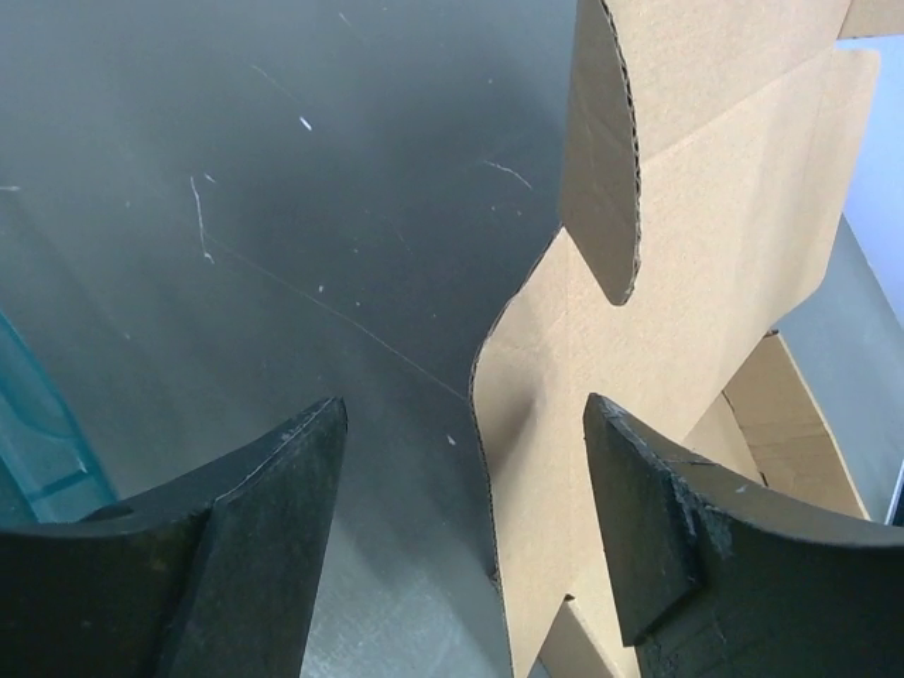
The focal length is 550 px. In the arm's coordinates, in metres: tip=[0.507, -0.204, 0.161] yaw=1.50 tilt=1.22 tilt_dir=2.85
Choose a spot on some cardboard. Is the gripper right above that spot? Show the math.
Cardboard: at (711, 257)
Going straight down, the gripper lands at: (316, 450)
Offset right in the picture ≈ 0.139 m
Offset up in the picture ≈ 0.083 m
Picture right, in the arm's axes = (cos(yaw), sin(yaw)) = (cos(1.50), sin(1.50)) = (0.071, 0.997)
Picture up, in the arm's axes = (-sin(yaw), cos(yaw)) = (-0.997, 0.071)
Move = offset right × picture right + offset up × picture up = 0.139 × (0.071, 0.997) + 0.083 × (-0.997, 0.071) = (-0.073, 0.144) m
Goal = tip + move = (0.507, -0.204) + (-0.073, 0.144) = (0.434, -0.060) m
Length of the move = √((-0.073)² + 0.144²) = 0.161 m
Lined up (within 0.02 m)? 0.161 ≥ 0.02, so no
